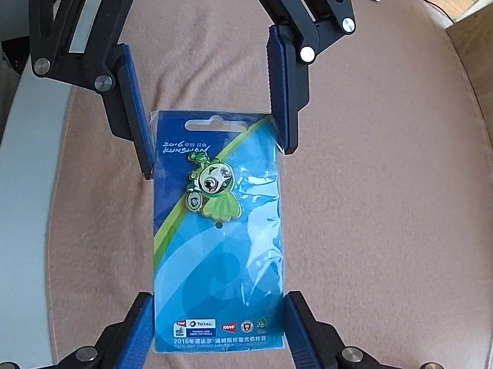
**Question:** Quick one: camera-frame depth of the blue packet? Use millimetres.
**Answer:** 108mm

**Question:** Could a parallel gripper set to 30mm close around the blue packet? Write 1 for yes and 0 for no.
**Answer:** 0

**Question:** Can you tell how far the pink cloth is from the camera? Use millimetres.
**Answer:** 209mm

